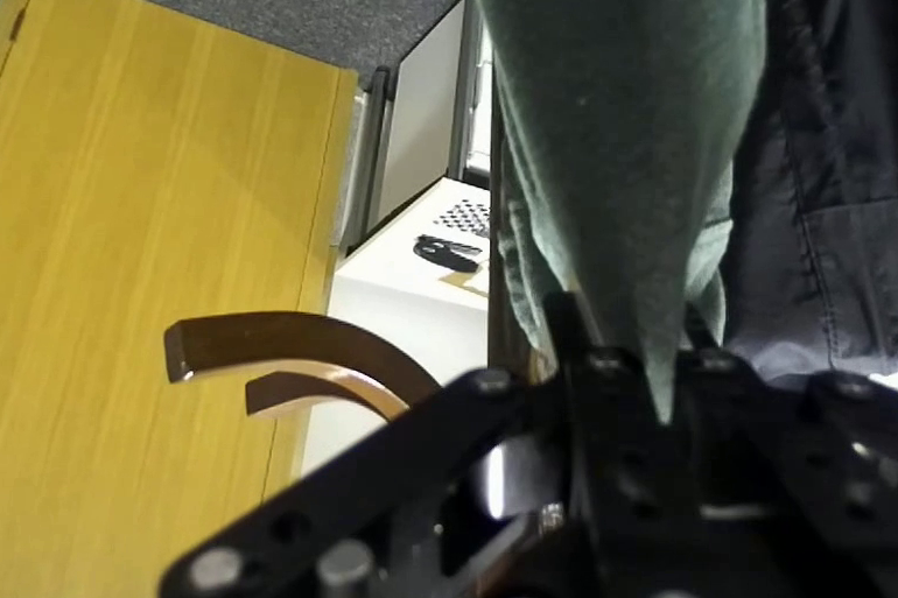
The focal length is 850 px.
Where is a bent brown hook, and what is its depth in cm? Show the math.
Position in the image: (336, 361)
Edge pixels: (166, 359), (421, 368)
Apparent size = sqrt((421 - 166)^2 + (368 - 359)^2) = 255 px
Actual size ≈ 8.5 cm
Depth = focal length * actual size / apparent size = 850 * 8.5 / 255 = 28.3 cm
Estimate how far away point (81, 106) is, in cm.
216.5
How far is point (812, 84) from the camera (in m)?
0.31
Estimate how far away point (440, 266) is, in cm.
197.0
